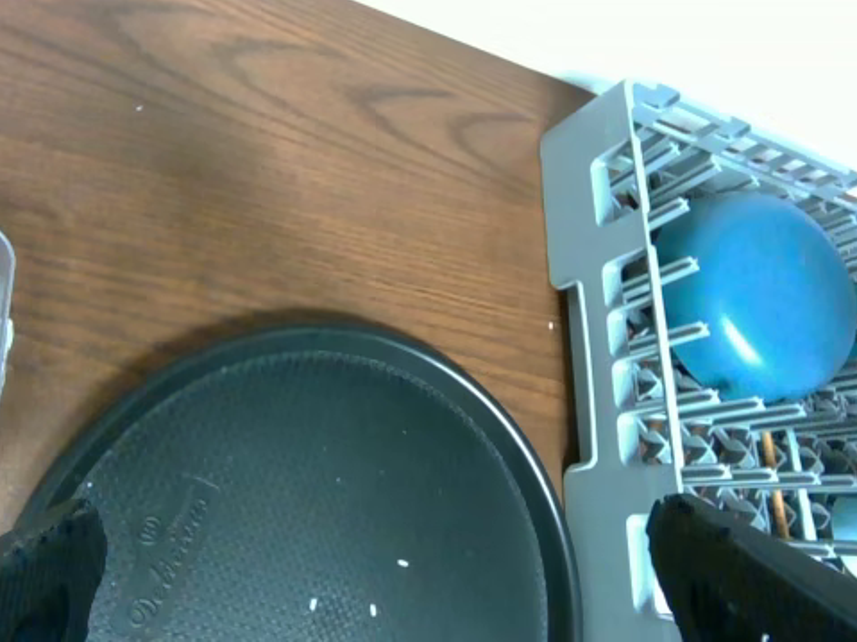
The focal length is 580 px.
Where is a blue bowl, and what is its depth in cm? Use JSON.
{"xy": [772, 295], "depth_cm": 46.6}
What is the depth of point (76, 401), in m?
0.324
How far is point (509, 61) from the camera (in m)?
0.571
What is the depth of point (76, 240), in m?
0.349
